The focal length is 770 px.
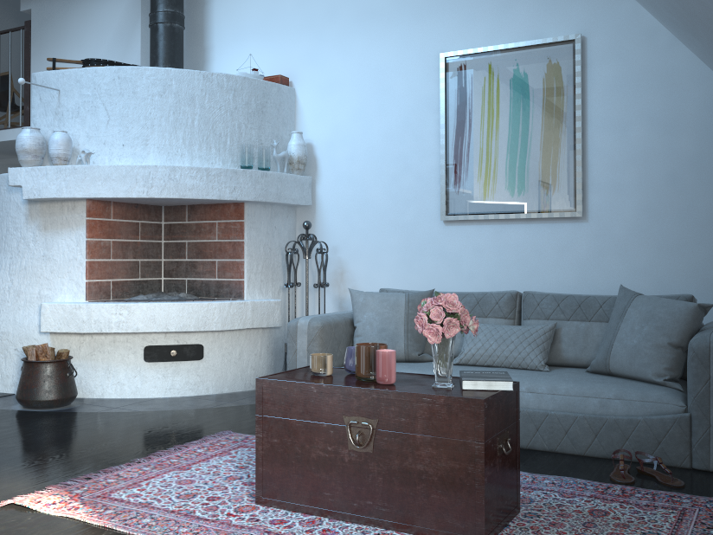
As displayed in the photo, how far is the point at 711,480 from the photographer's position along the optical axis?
11.2ft

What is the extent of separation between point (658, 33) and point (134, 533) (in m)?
4.15

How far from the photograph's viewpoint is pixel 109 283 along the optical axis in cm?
542

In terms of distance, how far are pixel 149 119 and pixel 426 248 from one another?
85.1 inches

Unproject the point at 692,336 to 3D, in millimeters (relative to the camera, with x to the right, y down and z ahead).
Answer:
(1664, 339, 3891)

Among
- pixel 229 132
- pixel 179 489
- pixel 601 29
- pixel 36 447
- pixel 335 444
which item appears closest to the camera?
pixel 335 444

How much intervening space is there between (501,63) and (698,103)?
1.26 metres

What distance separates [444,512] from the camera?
2640 mm

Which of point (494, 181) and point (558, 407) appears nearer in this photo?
point (558, 407)

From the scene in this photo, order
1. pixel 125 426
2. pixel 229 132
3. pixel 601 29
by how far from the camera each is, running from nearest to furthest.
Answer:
pixel 125 426
pixel 601 29
pixel 229 132

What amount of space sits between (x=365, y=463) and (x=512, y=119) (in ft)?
10.3

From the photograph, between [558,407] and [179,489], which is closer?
[179,489]

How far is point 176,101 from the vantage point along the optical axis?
5.34 metres

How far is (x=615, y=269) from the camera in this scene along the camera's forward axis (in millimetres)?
4934

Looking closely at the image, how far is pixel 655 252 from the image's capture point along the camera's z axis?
190 inches

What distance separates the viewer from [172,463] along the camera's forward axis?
3.57m

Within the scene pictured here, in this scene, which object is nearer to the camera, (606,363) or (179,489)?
(179,489)

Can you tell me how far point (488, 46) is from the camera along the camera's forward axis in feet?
17.4

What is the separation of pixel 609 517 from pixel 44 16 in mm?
6588

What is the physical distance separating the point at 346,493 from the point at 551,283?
275 centimetres

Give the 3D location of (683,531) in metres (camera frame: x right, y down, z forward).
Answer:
(1.13, 0.92, 2.75)

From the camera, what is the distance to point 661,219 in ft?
15.8

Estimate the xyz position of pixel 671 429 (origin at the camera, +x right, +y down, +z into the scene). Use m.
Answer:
(1.44, 0.74, 3.59)
